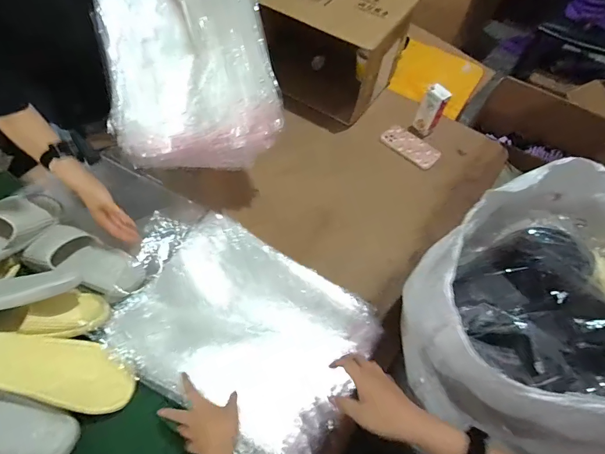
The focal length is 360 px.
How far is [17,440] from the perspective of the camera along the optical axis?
21.83 inches

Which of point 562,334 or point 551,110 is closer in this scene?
point 562,334

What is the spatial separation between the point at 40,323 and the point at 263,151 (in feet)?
2.284

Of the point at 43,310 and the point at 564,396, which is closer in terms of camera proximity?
the point at 564,396

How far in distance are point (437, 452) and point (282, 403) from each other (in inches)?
11.74

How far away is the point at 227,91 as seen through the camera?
2.200 feet

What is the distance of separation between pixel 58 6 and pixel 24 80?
159 millimetres

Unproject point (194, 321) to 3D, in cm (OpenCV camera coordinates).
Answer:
(-20.1, 17.4, 65.9)

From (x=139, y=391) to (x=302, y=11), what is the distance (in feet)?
3.008

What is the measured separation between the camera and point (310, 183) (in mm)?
1081

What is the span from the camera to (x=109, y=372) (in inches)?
23.83

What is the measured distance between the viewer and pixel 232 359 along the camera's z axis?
0.640 m

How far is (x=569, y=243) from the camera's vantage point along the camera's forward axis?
487 millimetres

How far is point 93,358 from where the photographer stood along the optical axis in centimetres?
60.7

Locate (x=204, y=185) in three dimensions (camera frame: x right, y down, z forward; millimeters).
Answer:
(-247, -103, 894)

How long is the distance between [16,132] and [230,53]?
1.374ft

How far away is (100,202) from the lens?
0.686 meters

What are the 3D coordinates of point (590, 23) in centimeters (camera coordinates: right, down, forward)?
(120.1, -84.7, 148.0)

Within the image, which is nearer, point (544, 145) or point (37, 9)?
point (37, 9)

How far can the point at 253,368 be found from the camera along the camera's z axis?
64.1 centimetres

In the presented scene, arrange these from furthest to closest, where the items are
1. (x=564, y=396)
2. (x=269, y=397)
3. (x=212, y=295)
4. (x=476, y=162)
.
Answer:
(x=476, y=162), (x=212, y=295), (x=269, y=397), (x=564, y=396)

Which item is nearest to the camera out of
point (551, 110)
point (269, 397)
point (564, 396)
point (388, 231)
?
point (564, 396)

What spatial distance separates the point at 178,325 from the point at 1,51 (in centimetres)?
59.1
